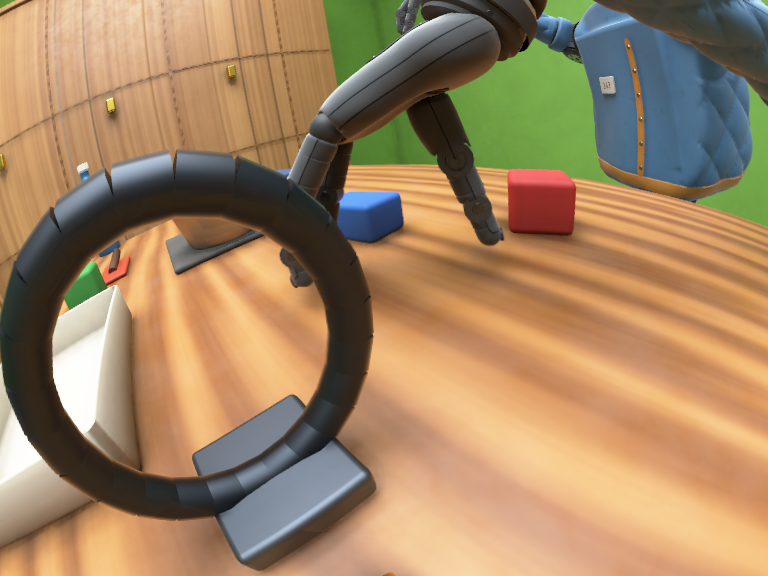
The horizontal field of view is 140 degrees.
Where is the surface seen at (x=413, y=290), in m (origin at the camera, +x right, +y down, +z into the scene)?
(0.018, 0.002, 0.195)

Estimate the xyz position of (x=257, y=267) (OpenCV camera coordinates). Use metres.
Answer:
(-0.115, -0.019, 0.271)

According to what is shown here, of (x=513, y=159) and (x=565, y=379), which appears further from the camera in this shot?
(x=513, y=159)

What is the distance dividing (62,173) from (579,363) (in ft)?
5.131

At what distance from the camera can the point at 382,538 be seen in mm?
72

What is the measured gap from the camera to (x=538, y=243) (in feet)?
0.748

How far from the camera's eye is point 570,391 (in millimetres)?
107

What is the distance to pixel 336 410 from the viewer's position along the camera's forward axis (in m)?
0.091

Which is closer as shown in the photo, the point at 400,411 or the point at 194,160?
the point at 194,160

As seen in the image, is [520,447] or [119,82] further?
[119,82]

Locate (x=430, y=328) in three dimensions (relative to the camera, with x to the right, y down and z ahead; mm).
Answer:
(24, 21, 159)

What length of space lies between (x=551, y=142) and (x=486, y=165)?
20.01 inches

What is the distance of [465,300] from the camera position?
176 millimetres

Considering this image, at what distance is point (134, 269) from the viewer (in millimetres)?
364

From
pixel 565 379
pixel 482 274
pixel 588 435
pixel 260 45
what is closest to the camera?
pixel 588 435

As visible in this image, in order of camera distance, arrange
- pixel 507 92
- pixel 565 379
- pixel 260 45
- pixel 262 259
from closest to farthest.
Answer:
1. pixel 565 379
2. pixel 262 259
3. pixel 260 45
4. pixel 507 92

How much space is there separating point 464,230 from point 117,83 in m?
1.469

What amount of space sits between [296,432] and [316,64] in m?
1.744

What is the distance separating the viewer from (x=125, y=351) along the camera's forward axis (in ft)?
0.519

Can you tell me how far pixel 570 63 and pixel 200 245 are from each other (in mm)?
1905

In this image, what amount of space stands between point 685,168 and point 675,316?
50.4 cm

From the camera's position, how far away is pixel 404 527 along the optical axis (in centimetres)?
7.5

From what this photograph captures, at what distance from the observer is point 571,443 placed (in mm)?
87
